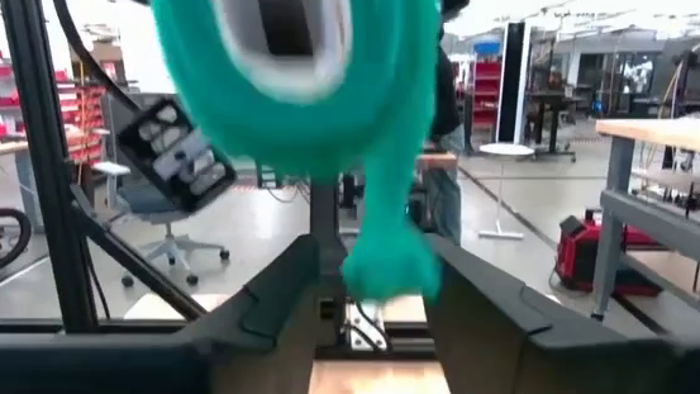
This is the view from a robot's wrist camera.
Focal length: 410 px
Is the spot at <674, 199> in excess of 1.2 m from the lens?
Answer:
Yes
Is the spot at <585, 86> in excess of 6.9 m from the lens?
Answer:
No
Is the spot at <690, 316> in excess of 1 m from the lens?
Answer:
Yes
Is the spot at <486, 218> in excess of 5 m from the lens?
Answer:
No
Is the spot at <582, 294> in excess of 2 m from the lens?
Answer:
Yes
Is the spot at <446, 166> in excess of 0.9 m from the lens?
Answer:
Yes
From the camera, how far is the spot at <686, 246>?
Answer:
1.42 m
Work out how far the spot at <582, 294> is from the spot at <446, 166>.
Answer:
1.13 m
